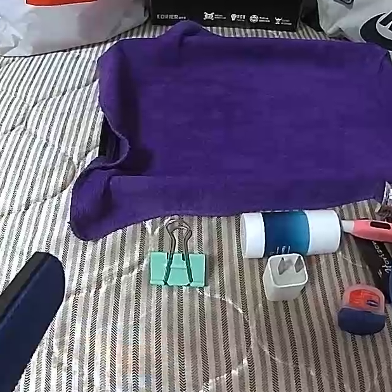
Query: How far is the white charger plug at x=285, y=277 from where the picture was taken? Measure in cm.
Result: 26.2 centimeters
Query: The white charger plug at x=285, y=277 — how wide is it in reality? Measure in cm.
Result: 3.2 centimeters
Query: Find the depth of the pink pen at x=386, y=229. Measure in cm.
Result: 29.6 centimeters
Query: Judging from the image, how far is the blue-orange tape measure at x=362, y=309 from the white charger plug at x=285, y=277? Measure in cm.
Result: 6.4 centimeters
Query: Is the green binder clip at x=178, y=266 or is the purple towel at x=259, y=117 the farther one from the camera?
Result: The purple towel
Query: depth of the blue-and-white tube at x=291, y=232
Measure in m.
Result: 0.283 meters
